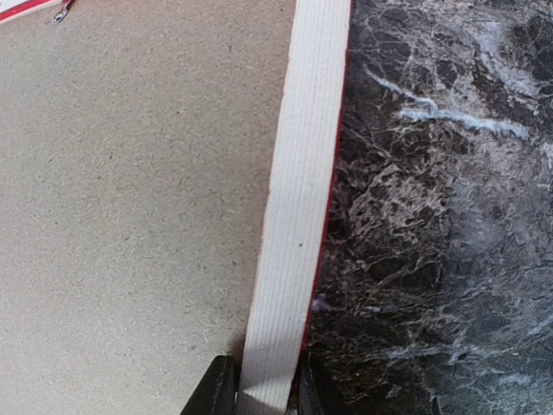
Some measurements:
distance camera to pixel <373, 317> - 97 mm.
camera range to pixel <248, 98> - 106 mm.
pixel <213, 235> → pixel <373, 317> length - 59 mm.
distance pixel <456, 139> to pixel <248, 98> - 70 mm.
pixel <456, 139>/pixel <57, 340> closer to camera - Pixel <456, 139>.
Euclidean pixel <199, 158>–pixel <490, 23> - 117 mm.
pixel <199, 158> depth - 108 mm.
